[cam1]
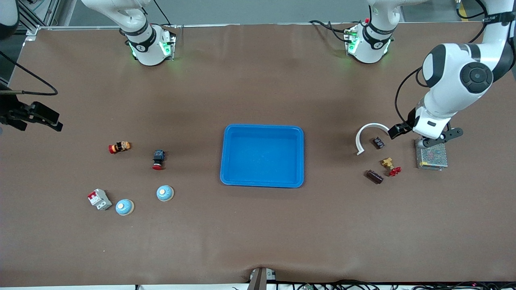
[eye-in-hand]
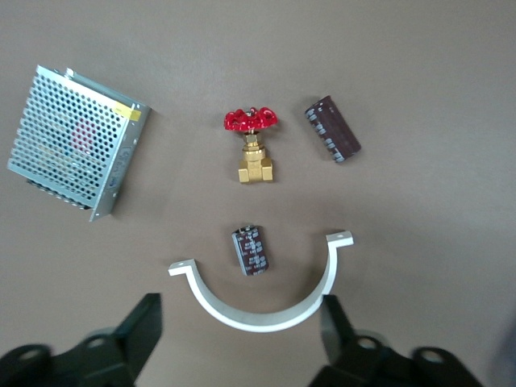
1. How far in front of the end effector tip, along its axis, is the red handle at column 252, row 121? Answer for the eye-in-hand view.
13.2 cm
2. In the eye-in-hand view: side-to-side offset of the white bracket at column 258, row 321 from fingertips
right by 0.8 cm
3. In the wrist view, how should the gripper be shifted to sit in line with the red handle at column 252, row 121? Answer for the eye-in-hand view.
right by 0.2 cm, up by 12.0 cm
